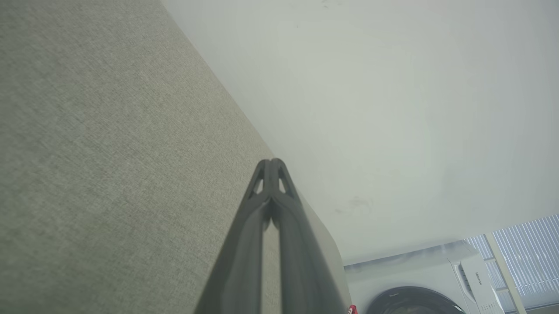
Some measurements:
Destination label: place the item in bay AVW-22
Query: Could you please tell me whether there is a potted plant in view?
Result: No, there isn't.
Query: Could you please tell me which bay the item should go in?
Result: Bay AVW-22
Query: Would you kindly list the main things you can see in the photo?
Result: I can see grey gripper fingers, a speckled beige-grey surface, a plain pale wall, part of a white appliance with a round dark door, and some window blinds.
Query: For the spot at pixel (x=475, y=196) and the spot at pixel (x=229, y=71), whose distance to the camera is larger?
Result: the spot at pixel (x=475, y=196)
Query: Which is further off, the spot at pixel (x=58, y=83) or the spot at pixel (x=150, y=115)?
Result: the spot at pixel (x=150, y=115)
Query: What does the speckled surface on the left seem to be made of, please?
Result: It seems to be made of carpet or a similar fabric-like material.
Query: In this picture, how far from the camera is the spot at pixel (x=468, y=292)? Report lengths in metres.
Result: 0.853 m
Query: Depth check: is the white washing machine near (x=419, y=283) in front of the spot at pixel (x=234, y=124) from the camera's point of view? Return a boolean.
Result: false
